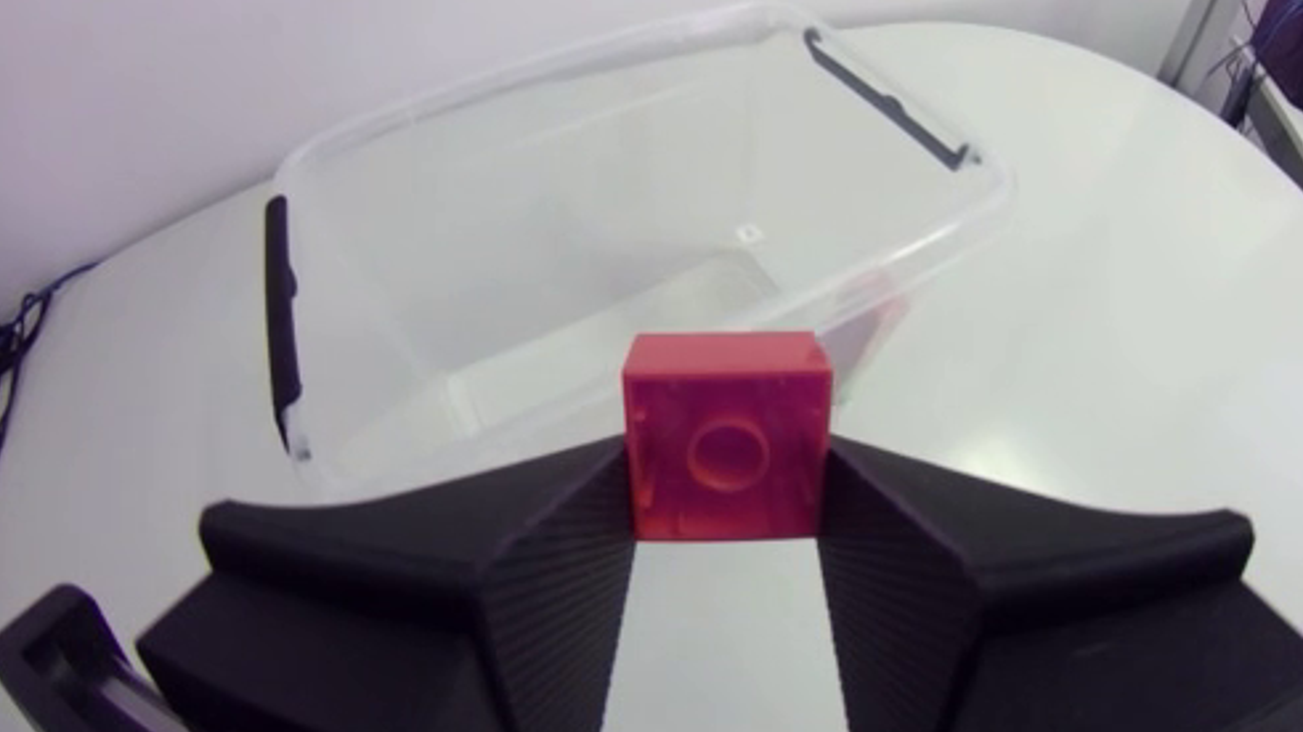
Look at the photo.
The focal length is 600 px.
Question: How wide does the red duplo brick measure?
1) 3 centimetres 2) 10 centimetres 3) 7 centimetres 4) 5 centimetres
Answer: 1) 3 centimetres

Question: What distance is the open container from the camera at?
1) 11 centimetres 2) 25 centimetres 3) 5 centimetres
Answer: 2) 25 centimetres

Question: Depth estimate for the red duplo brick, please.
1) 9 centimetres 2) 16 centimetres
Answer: 1) 9 centimetres

